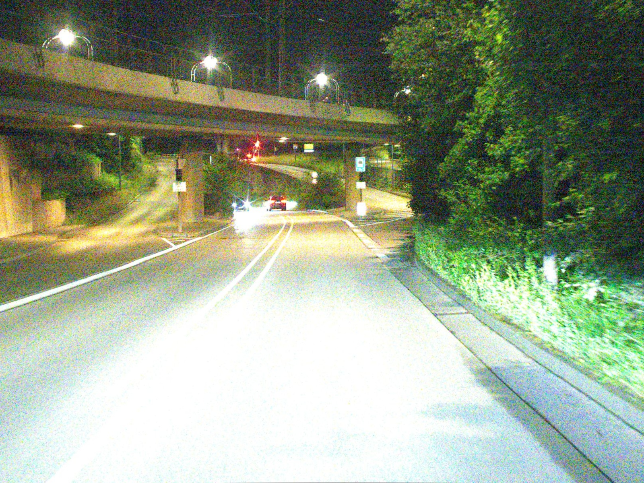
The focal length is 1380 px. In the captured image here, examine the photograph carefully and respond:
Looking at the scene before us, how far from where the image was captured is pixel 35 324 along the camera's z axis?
18516 millimetres

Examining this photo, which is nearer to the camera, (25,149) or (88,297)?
(88,297)

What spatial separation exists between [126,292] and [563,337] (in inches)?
500

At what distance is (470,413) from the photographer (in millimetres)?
10656

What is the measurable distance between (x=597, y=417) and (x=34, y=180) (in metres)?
58.8

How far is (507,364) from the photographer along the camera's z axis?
45.6 feet

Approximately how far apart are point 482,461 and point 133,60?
48044 millimetres

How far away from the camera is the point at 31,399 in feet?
37.2

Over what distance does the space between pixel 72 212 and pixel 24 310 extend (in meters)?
57.9

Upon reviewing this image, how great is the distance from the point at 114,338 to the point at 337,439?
772 centimetres

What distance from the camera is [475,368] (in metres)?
13.6

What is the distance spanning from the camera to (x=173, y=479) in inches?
314

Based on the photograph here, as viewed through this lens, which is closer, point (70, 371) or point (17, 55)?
point (70, 371)

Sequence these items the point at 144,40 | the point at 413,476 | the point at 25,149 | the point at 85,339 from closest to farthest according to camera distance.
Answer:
the point at 413,476
the point at 85,339
the point at 144,40
the point at 25,149

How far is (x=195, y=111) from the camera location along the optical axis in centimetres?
6752

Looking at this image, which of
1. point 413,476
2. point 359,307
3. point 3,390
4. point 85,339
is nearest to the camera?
point 413,476

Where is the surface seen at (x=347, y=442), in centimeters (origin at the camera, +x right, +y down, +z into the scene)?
(17, 134, 927)

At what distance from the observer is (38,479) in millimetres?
7924

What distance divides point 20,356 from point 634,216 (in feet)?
21.5

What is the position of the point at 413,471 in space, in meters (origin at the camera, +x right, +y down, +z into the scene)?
(0.55, 1.36, 8.19)

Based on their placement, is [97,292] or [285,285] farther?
[285,285]

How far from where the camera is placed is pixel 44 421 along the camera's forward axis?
10.2 m

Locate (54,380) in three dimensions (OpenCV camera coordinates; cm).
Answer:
(-243, 126, 1259)
